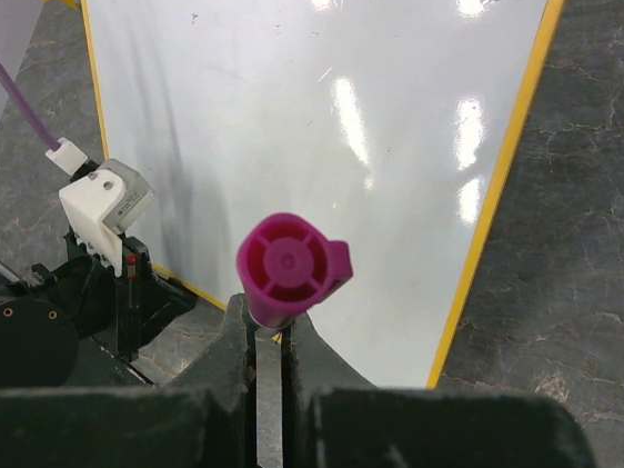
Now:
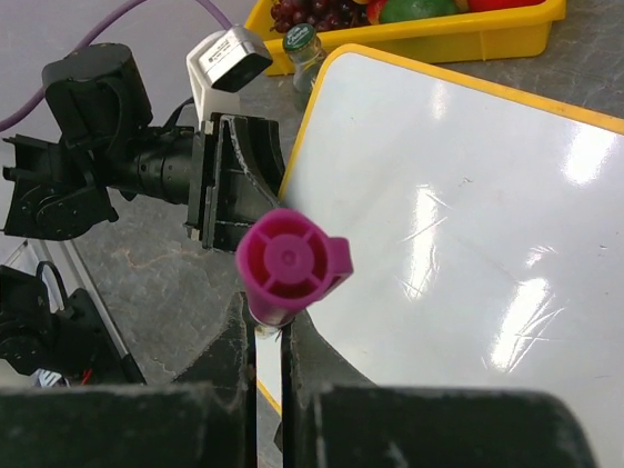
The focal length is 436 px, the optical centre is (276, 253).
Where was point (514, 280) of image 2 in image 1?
[245, 80]
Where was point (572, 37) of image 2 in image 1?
out of view
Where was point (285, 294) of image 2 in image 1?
on the gripper
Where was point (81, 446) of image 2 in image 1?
on the gripper
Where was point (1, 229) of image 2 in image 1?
out of view
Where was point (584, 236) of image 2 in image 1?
[263, 23]
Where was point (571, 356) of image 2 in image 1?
[291, 117]
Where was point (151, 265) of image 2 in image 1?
[41, 222]
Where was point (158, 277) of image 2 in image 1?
[49, 229]
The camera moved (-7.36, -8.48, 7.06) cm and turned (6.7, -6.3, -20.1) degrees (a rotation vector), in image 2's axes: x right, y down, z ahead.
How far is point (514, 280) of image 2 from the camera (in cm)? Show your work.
Match in image 1: (245, 80)
Lens distortion: small
With the camera's turn undone = (245, 80) rotated by (-6.7, 6.3, 20.1) degrees = (343, 143)
Shift in x = 343 - 514 = -171 px
Pixels from centre = 343 - 276 = 67 px
Depth = (focal length * move right - pixels from centre * move ahead) / shift = (436 * (-7.36) - 67 * 7.06) / (-171) = (-3208.96 - 473.02) / (-171) = -3681.98 / (-171) = 21.5 cm
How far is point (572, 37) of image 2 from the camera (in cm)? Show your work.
Match in image 1: out of view, so can't triangulate
Depth by eye ≈ 41.0 cm
